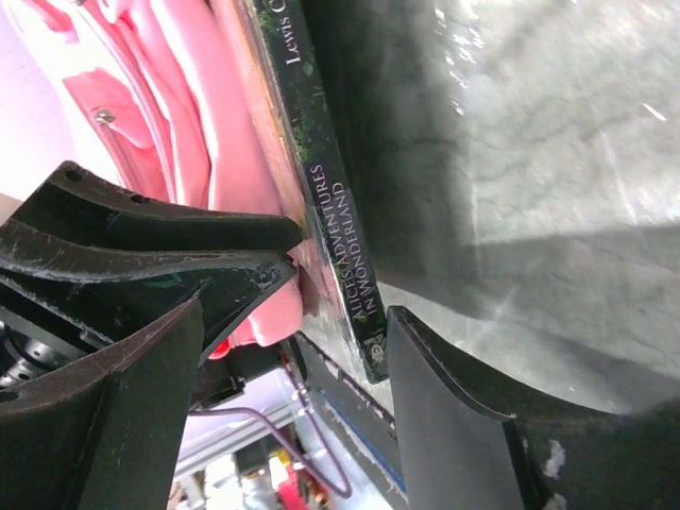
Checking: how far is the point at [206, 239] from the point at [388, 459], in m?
0.225 meters
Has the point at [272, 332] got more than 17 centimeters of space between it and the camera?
yes
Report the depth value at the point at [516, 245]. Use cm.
12.4 centimeters
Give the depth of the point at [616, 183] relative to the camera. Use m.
0.091 meters
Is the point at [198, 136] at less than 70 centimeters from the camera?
yes
